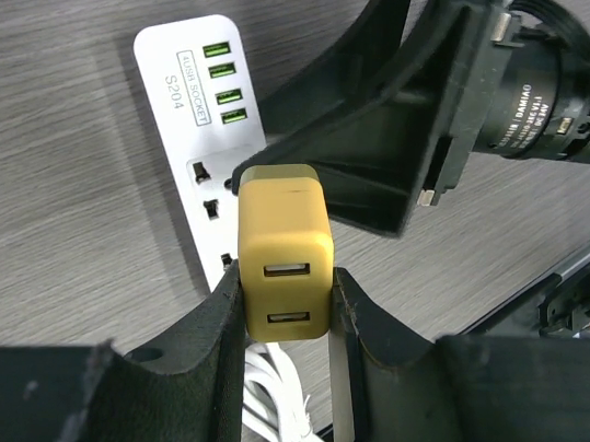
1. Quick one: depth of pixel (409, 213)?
Looks like 18.4 centimetres.
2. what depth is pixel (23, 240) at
About 20.9 centimetres.
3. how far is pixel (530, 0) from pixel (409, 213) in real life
They're about 10.5 centimetres apart.
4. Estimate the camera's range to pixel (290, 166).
14.2 centimetres.
